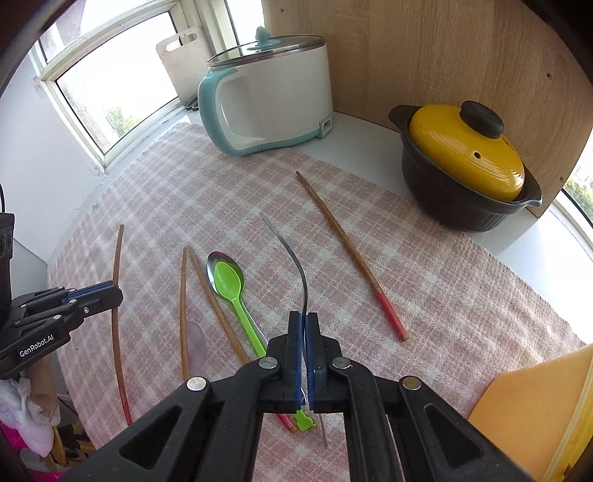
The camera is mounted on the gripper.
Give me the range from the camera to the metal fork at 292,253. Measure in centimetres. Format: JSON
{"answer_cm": 22.6}
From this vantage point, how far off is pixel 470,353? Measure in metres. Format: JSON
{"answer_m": 0.154}
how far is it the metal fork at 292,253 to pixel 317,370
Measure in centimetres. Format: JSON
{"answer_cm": 15.7}
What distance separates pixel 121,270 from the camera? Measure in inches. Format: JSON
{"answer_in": 10.0}
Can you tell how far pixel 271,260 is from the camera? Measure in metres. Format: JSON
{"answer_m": 0.227}
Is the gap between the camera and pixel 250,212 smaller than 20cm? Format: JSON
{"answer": false}
